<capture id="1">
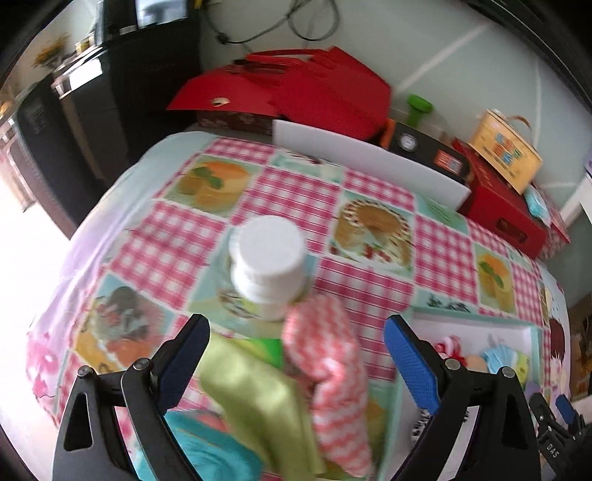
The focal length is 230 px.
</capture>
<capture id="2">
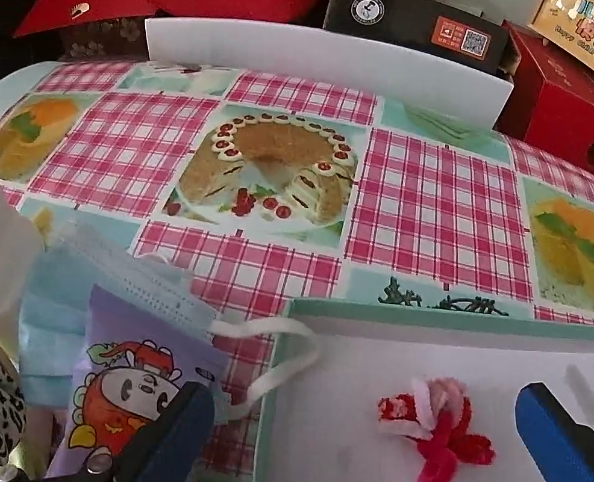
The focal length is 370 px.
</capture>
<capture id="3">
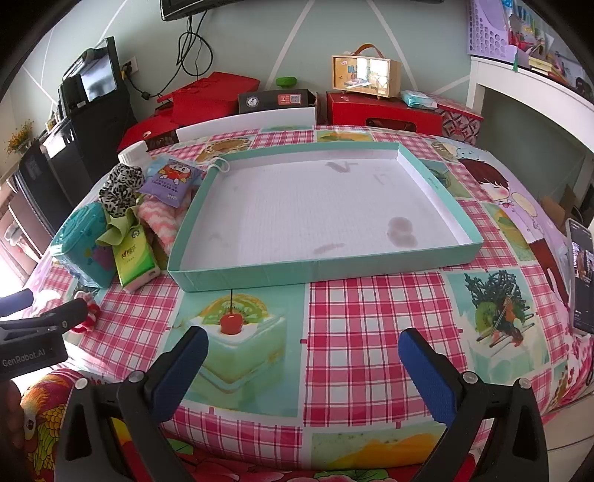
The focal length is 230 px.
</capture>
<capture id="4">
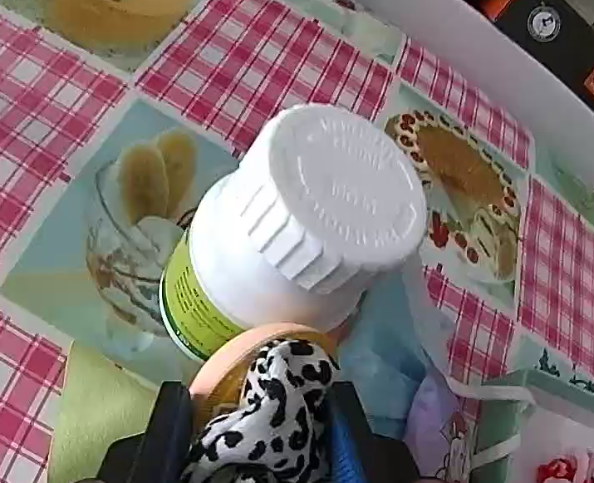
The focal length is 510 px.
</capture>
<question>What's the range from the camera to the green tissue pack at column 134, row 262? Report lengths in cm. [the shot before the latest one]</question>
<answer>19.0 centimeters</answer>
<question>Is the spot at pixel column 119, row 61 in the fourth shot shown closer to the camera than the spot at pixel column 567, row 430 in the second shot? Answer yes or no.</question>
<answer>No</answer>
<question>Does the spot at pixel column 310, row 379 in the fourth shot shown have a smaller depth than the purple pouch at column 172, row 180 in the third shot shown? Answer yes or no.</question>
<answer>Yes</answer>
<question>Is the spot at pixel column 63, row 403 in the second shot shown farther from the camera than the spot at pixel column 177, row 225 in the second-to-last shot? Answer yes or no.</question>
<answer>No</answer>
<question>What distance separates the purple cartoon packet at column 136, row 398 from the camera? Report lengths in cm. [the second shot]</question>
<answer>10.9 centimeters</answer>
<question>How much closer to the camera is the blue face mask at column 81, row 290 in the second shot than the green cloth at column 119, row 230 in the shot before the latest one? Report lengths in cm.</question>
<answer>5.8 centimeters</answer>
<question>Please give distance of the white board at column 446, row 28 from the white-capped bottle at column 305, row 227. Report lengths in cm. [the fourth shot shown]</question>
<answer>34.1 centimeters</answer>
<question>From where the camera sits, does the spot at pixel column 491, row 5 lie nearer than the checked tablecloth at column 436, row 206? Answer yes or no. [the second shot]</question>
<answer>No</answer>
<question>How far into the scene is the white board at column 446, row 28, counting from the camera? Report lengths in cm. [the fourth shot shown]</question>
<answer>38.2 centimeters</answer>
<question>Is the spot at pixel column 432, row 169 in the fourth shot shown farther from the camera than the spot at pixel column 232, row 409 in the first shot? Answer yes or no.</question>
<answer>Yes</answer>
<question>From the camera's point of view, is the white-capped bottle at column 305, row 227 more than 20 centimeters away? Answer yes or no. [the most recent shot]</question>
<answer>No</answer>
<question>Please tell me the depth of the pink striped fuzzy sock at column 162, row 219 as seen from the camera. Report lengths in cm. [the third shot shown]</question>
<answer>21.2 centimeters</answer>
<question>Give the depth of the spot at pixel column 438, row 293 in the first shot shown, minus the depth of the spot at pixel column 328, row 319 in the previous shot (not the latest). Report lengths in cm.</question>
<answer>8.3 centimeters</answer>
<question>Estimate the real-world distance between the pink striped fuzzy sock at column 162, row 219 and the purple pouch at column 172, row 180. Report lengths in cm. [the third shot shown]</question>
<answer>7.1 centimeters</answer>
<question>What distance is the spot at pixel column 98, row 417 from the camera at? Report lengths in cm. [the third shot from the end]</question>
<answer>9.8 centimeters</answer>
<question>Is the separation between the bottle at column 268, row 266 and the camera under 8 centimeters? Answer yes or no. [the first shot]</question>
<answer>No</answer>
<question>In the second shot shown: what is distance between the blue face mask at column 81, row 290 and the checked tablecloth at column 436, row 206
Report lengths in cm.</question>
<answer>21.1 centimeters</answer>
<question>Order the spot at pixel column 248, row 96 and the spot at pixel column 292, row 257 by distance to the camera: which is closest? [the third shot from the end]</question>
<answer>The spot at pixel column 292, row 257</answer>
